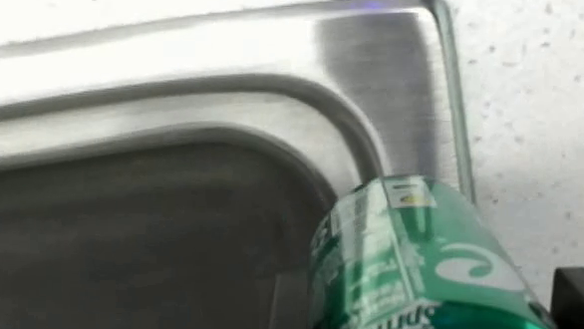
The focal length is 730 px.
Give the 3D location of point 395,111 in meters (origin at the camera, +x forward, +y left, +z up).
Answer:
(0.269, -0.038, 0.019)

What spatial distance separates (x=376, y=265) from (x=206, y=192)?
0.248 metres

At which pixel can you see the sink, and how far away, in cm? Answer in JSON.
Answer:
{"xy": [385, 81], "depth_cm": 26.7}

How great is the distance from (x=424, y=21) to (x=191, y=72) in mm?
85

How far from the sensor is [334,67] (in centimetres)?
26.6

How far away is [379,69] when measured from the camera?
26.6 cm

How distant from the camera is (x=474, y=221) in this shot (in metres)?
0.184

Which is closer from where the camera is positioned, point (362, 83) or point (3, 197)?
point (362, 83)

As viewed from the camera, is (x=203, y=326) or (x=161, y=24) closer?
(x=161, y=24)

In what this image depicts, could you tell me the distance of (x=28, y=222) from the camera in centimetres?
40.1

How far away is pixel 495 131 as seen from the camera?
275 millimetres

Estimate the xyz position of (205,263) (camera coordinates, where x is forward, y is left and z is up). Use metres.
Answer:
(0.408, 0.049, -0.056)

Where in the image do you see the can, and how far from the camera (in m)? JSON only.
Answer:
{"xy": [431, 264], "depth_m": 0.153}

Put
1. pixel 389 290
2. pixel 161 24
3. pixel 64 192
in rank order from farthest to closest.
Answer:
1. pixel 64 192
2. pixel 161 24
3. pixel 389 290

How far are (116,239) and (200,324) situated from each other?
0.226 ft

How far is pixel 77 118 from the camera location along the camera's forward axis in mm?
271

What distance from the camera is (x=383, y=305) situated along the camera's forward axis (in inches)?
5.68

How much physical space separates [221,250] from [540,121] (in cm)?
19.8

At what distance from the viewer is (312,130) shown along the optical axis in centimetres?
27.5
